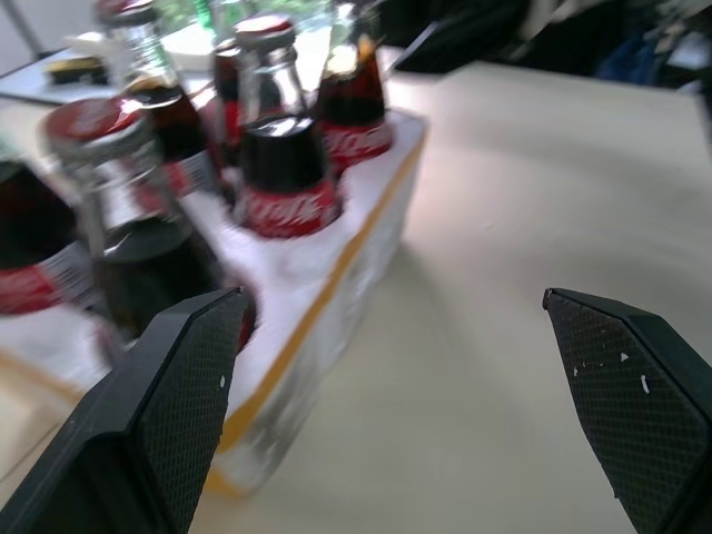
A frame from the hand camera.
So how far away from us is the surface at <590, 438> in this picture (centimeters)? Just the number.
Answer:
8.4
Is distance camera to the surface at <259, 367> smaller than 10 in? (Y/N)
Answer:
Y
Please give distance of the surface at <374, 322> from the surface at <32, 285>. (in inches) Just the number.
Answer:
7.2
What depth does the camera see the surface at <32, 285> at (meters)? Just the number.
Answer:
0.174
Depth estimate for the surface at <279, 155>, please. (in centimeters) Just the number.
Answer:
19.5
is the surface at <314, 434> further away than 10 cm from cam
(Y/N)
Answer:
Y
